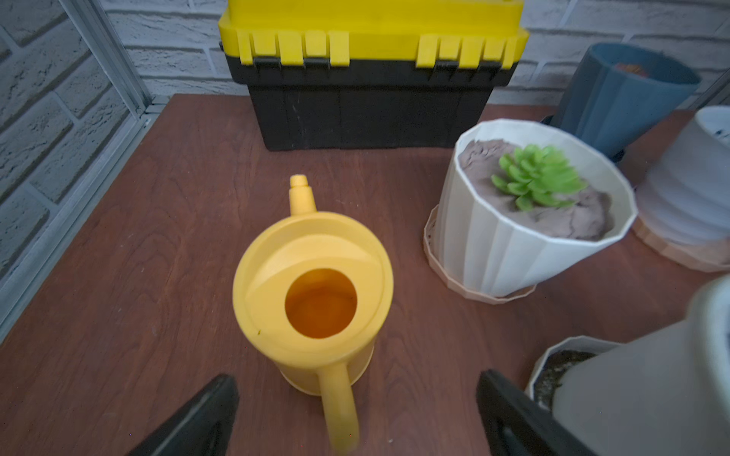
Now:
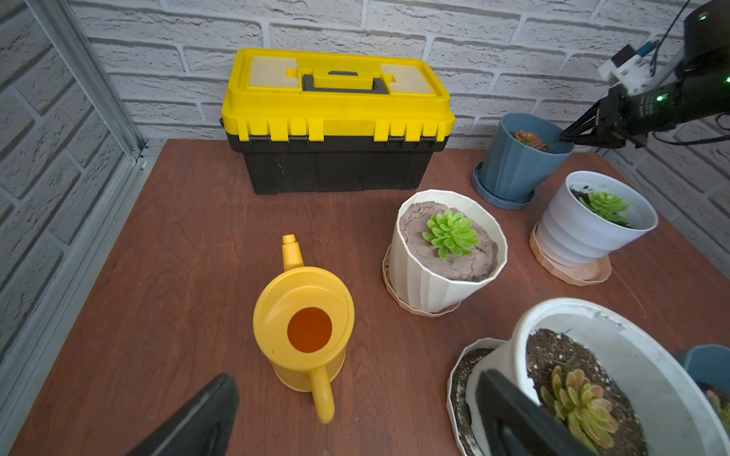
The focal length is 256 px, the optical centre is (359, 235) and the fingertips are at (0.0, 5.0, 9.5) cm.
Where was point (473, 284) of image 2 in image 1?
[587, 244]
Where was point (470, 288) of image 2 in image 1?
[577, 253]
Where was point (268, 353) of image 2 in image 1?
[252, 335]
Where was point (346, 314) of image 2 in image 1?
[380, 282]
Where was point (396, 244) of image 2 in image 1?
[448, 200]
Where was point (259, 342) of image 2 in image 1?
[238, 317]
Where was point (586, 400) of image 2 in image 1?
out of view
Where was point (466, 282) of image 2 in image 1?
[575, 242]
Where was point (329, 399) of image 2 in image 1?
[348, 412]
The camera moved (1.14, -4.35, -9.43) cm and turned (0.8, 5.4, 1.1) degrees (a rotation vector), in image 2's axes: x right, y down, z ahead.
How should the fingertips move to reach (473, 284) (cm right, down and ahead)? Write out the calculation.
In image 1: (587, 244)
Lens distortion: small
With the camera's turn undone = (587, 244) rotated by (-0.8, -5.4, -1.1) degrees = (547, 243)
Disparity in x = 547 - 473 = 74 px
Pixels from centre = 547 - 359 = 188 px
Depth = (focal length * move right - pixels from centre * move ahead) / disparity = (256 * 1.14 - 188 * (-9.43)) / 74 = (291.84 - (-1772.84)) / 74 = 2064.68 / 74 = 27.9 cm
Right of the camera: about 12.4 cm
Down from the camera: about 5.0 cm
From the fingertips = (right, down, depth) - fingertips = (12.4, 5.0, 27.9) - (0.0, 5.0, 9.5) = (12.4, 0.0, 18.4) cm
Between the fingers? no
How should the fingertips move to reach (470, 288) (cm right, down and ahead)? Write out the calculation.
In image 1: (577, 253)
Lens distortion: small
With the camera's turn undone = (577, 253) rotated by (-0.8, -5.4, -1.1) degrees = (539, 252)
Disparity in x = 539 - 470 = 69 px
Pixels from centre = 539 - 359 = 180 px
Depth = (focal length * move right - pixels from centre * move ahead) / disparity = (256 * 1.14 - 180 * (-9.43)) / 69 = (291.84 - (-1697.4)) / 69 = 1989.24 / 69 = 28.8 cm
Right of the camera: about 12.5 cm
Down from the camera: about 5.6 cm
From the fingertips = (right, down, depth) - fingertips = (12.5, 5.6, 28.8) - (0.0, 5.0, 9.5) = (12.5, 0.6, 19.3) cm
Between the fingers? no
